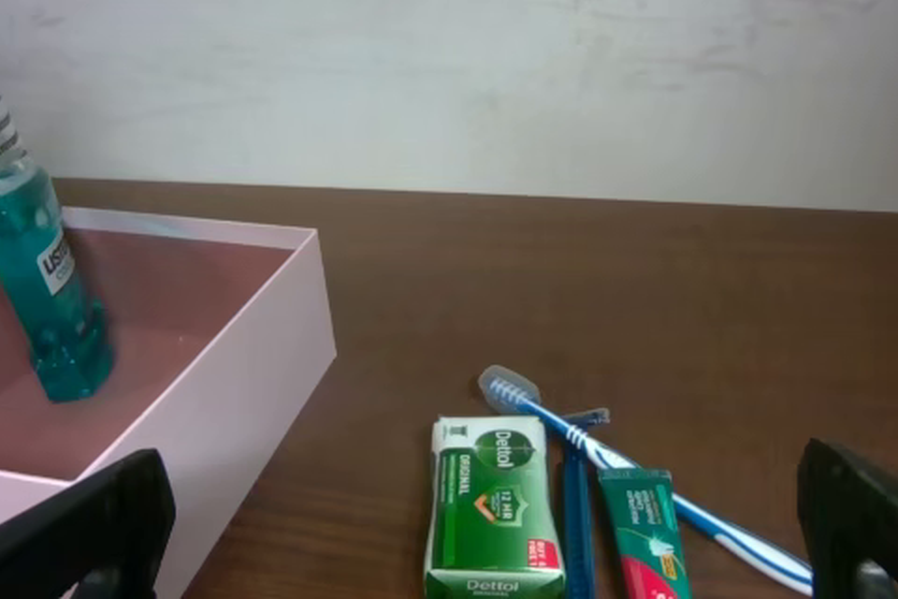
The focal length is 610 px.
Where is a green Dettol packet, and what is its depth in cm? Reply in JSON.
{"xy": [494, 558], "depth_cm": 23.7}
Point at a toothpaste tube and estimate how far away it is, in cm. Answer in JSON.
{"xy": [637, 487], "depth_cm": 28.0}
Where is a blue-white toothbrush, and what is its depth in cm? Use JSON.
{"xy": [511, 394], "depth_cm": 33.3}
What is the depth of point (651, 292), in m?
0.463
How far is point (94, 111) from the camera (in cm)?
65.2
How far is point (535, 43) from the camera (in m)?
0.558
